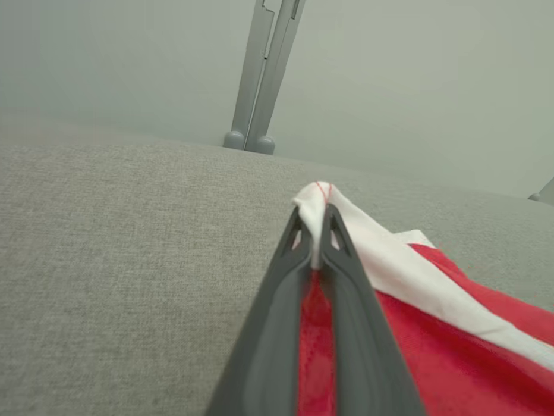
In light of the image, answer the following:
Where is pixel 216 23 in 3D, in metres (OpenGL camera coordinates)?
(-0.098, 0.297, -0.465)

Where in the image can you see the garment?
(460,325)

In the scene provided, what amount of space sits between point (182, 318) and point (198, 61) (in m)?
0.47

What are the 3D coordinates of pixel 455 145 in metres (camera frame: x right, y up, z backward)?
(0.454, 0.159, -0.692)

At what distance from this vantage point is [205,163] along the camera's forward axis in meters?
0.26

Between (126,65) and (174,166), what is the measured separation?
14.19 inches

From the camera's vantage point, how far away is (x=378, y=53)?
0.52m

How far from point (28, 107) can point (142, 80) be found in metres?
0.20

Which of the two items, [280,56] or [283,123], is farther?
[283,123]

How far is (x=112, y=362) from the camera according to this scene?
127mm

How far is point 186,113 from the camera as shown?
55.7 cm

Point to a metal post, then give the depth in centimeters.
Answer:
(264, 70), 52.3 centimeters

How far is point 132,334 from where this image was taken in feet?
0.45

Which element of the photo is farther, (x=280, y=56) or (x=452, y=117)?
(x=452, y=117)

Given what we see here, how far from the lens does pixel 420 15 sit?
48.7cm

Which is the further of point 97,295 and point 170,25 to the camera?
point 170,25

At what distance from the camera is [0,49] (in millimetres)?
450

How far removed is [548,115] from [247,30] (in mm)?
783

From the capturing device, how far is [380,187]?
318mm
